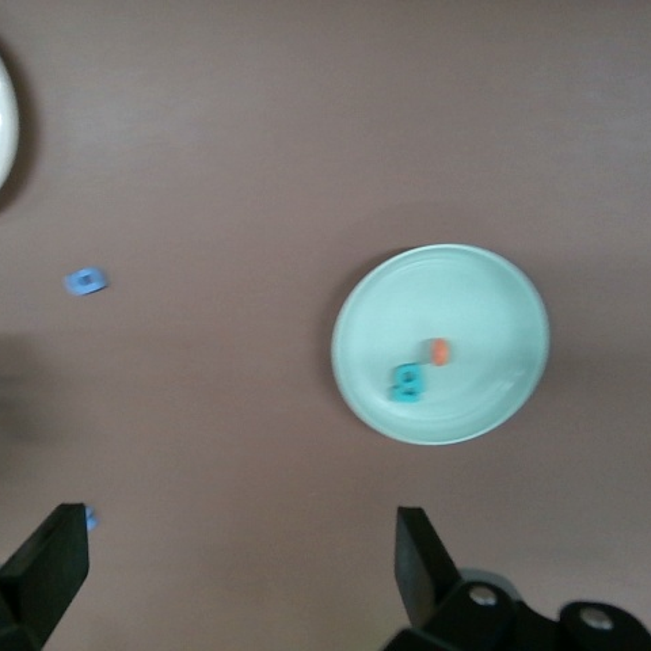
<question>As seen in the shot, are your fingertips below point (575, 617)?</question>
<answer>no</answer>
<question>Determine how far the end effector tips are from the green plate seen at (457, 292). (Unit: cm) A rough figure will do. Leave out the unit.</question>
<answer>39</answer>
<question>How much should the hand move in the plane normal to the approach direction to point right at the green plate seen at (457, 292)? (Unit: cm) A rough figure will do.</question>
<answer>18 right, 5 up</answer>
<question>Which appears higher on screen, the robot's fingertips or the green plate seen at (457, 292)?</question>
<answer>the green plate seen at (457, 292)</answer>
